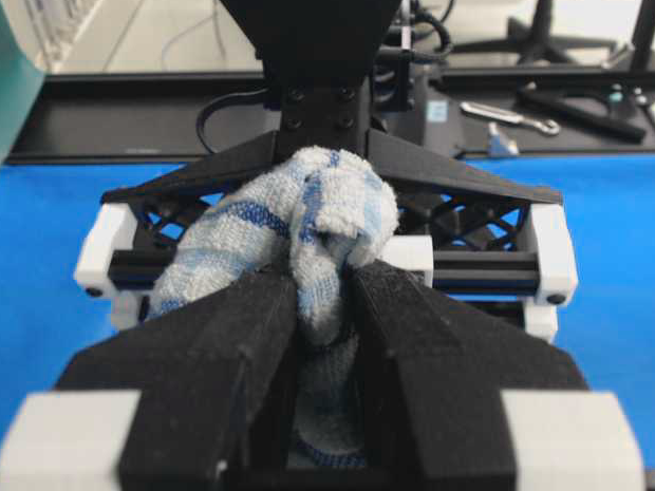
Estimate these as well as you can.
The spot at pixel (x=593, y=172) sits 64.6 cm from the camera.
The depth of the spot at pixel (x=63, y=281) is 56.1 cm.
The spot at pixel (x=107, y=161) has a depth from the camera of 68.7 cm.
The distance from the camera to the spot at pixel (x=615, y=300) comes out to 52.6 cm.
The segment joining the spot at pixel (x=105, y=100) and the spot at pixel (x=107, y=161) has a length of 14.5 cm.
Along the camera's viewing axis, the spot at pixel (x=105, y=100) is 79.8 cm out.
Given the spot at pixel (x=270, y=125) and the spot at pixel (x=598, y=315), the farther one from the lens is the spot at pixel (x=270, y=125).
